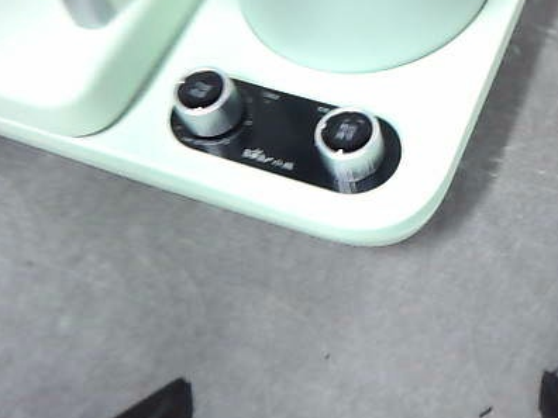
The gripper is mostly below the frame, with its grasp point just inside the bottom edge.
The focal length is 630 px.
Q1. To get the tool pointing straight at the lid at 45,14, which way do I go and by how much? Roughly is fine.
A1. 18 cm to the left; 6 cm up

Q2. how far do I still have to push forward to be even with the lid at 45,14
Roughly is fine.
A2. about 28 cm

